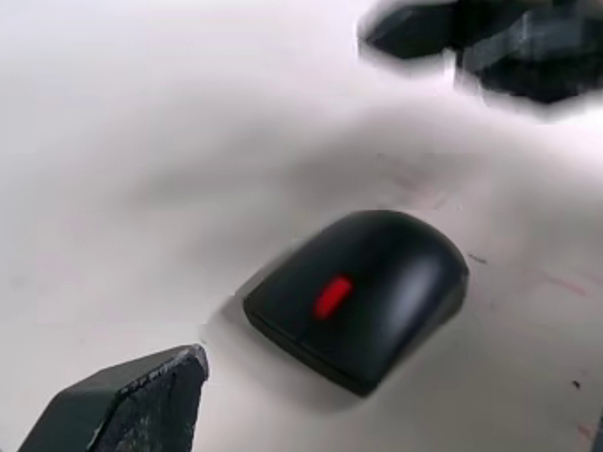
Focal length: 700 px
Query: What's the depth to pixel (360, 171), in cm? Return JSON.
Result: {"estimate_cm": 37.0}
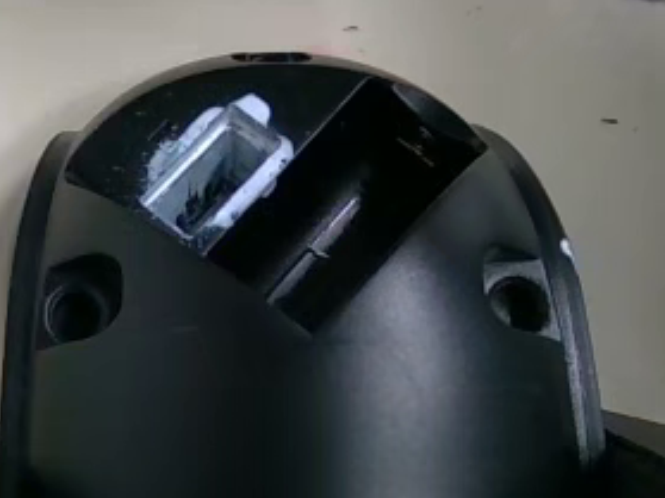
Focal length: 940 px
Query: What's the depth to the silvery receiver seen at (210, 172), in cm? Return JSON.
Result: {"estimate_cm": 9.4}
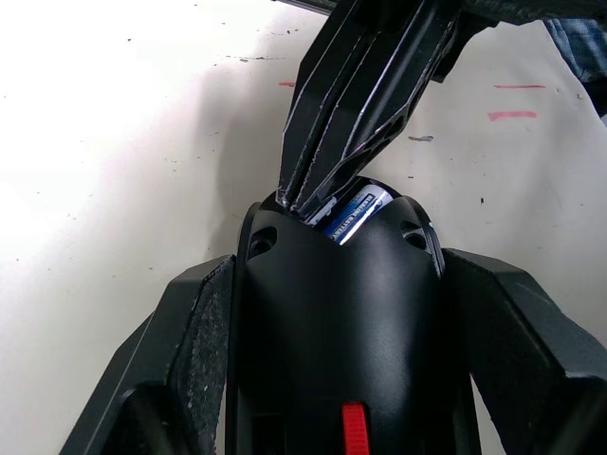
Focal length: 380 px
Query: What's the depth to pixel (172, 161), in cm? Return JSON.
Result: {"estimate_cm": 14.5}
